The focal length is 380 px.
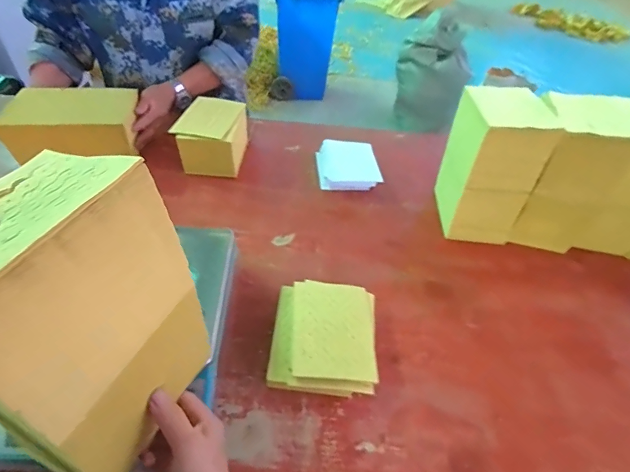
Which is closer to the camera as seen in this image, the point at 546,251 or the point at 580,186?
the point at 580,186

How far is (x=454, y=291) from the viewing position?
65.5cm

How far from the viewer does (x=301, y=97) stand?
278.1 cm

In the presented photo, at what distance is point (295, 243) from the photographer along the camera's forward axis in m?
0.72

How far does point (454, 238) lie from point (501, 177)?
14.0 centimetres

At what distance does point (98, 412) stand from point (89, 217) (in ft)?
0.51

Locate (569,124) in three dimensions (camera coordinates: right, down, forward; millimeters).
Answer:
(415, -181, 636)

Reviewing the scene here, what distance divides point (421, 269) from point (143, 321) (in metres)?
0.51

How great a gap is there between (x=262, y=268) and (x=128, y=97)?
0.52 m

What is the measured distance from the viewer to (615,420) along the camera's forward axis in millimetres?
523

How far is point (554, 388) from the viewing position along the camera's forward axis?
55.0cm

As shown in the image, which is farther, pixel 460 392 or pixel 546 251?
pixel 546 251

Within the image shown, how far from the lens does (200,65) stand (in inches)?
35.66

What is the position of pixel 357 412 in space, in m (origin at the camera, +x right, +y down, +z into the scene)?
(0.056, 0.239, 0.502)

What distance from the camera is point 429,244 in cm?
73.1

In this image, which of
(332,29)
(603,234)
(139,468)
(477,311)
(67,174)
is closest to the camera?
(67,174)

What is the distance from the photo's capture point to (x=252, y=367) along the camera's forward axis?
0.53m

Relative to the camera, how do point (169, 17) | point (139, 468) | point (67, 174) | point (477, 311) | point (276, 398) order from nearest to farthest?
1. point (67, 174)
2. point (139, 468)
3. point (276, 398)
4. point (477, 311)
5. point (169, 17)

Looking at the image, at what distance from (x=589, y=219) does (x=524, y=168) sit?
0.563 ft

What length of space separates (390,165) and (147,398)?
0.72 meters

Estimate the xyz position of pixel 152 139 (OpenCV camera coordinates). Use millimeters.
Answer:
(-390, -229, 895)

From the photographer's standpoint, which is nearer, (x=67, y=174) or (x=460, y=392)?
(x=67, y=174)

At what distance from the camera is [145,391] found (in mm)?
327
